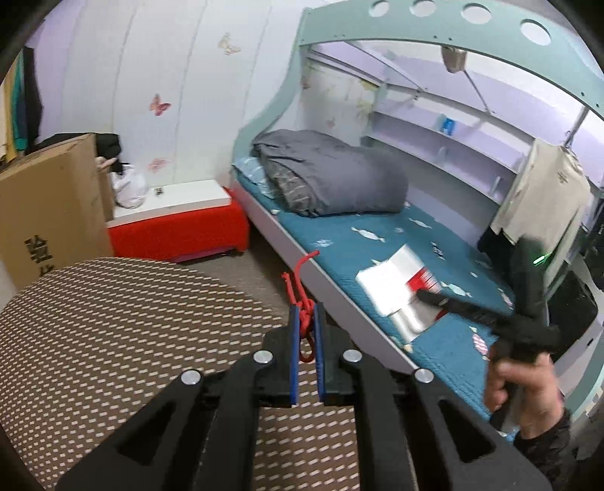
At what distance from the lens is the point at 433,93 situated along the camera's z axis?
1.257 m

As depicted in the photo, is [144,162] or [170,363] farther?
[144,162]

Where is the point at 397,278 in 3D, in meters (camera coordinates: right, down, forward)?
(0.111, 0.031, 0.258)

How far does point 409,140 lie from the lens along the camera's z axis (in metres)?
1.539

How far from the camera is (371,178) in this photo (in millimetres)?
1190

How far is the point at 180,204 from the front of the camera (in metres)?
1.045

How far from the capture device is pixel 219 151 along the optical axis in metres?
1.287

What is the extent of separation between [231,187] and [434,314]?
1474mm

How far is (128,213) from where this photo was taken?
0.883m

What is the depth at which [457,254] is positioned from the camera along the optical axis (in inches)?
46.26

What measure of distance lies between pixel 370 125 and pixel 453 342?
6.049 ft

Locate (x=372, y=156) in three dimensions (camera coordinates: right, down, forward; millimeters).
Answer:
(414, -576, 1273)

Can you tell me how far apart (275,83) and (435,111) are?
3.899 ft

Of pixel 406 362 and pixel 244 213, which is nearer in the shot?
pixel 406 362

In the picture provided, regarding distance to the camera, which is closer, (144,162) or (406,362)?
(406,362)

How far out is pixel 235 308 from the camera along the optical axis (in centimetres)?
26.8

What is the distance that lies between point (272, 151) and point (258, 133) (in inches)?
10.28

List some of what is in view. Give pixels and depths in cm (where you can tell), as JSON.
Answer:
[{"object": "thin red knotted string", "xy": [300, 291]}, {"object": "teal bedspread", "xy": [378, 234], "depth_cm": 113.7}, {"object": "grey-brown carpet", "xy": [264, 272], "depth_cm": 136.8}]
